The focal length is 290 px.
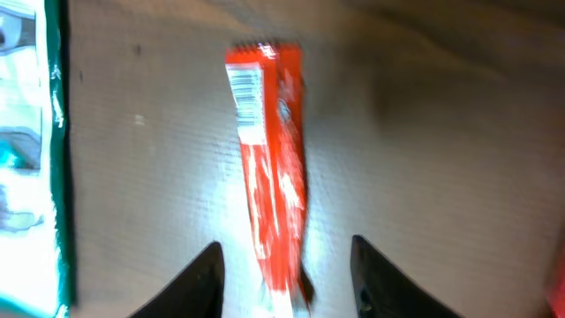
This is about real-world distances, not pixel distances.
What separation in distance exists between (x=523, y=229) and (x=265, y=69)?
0.462 feet

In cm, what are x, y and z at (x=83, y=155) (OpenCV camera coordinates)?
(-11.5, -0.1, 16.6)

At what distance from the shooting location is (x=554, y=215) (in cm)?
12.9

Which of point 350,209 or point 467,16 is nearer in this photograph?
point 467,16

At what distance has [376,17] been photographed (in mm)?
117

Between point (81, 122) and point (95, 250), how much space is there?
0.287 ft

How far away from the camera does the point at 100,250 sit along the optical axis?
0.617 feet

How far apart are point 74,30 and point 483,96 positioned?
19.4 cm

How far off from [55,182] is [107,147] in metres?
0.038

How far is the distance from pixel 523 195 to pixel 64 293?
0.281 metres

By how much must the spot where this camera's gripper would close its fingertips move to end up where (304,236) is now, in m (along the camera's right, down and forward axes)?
(0.013, 0.008, 0.062)

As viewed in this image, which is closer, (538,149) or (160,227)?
(538,149)

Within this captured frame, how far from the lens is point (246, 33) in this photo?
129 mm

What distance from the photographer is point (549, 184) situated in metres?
0.125

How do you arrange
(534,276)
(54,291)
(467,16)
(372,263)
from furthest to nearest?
(54,291) → (534,276) → (467,16) → (372,263)

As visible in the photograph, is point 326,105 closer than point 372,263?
No

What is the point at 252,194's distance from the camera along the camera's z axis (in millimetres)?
144

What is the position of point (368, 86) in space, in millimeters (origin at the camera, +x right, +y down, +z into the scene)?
(39, -32, 126)

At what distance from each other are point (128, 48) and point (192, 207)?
89 millimetres

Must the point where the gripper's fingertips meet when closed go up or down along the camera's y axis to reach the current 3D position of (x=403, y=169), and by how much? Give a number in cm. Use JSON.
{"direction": "up", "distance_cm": 2.9}

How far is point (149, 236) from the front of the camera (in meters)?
0.177

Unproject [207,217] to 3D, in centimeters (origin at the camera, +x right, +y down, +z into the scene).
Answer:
(-4.1, 3.4, 16.4)

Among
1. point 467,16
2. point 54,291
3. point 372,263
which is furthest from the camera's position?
point 54,291

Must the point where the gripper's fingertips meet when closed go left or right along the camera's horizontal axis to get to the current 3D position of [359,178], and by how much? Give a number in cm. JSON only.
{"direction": "right", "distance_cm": 3.9}

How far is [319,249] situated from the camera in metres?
0.157

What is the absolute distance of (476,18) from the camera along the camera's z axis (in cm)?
11.1

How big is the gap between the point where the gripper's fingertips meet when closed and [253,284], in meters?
0.091
